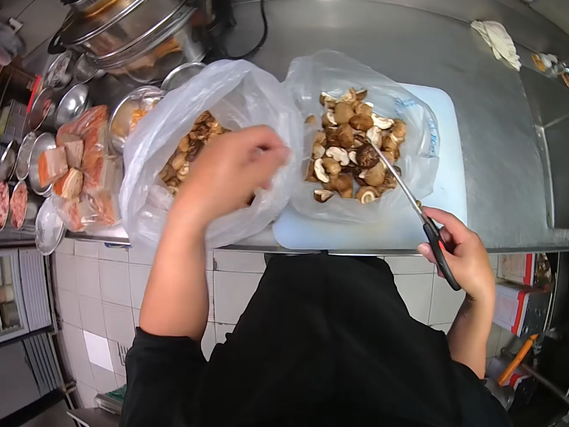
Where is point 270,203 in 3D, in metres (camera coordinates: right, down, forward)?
(-0.020, -0.014, 0.385)

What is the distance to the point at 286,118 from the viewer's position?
349 mm

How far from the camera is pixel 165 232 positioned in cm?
26.1

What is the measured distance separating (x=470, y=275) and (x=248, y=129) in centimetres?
32.2

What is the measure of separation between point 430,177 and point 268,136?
273 mm

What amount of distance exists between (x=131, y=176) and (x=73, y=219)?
31.9cm

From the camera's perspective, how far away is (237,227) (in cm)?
39.4

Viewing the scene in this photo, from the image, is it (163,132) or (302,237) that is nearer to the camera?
(163,132)

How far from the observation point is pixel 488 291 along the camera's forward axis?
26.8 centimetres

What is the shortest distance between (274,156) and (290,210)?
18.1 centimetres

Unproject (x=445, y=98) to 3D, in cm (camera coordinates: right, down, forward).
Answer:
(35.7, -25.7, 46.4)

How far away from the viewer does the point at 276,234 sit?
1.557ft

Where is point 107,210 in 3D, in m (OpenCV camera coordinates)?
(-0.387, -0.009, 0.487)

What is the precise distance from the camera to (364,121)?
411mm

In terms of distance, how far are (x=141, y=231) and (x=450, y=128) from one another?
2.045 feet

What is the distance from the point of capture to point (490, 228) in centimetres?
47.7

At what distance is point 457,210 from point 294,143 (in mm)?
364

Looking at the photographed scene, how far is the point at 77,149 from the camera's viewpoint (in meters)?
0.445

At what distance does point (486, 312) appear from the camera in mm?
269
